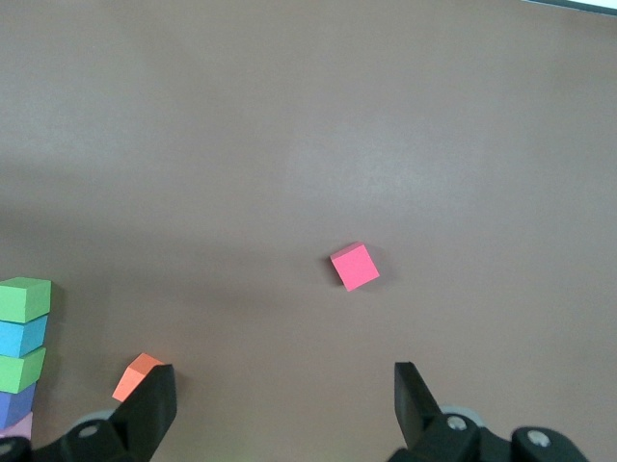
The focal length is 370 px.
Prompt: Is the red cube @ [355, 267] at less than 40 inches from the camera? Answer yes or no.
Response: Yes

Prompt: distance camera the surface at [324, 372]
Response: Around 27.3 inches

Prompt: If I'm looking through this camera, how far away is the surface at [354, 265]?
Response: Around 24.3 inches

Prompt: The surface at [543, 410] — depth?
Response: Around 27.4 inches

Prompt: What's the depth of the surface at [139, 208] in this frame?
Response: Around 26.4 inches

